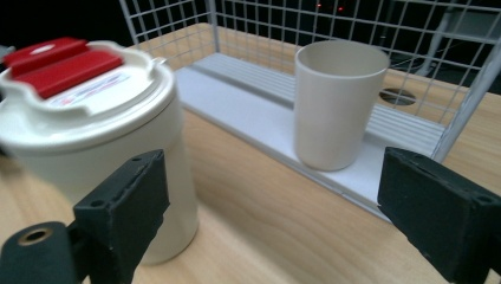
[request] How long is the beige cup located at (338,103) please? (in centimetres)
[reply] It comes to about 11.9 cm.
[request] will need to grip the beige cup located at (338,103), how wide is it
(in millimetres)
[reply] Just about 64 mm.
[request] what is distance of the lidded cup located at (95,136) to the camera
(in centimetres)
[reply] Roughly 11.3 cm.
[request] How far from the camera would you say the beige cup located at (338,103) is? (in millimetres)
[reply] That's 200 mm.
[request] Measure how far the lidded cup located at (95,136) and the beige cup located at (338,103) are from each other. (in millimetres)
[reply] Around 165 mm, point to point.
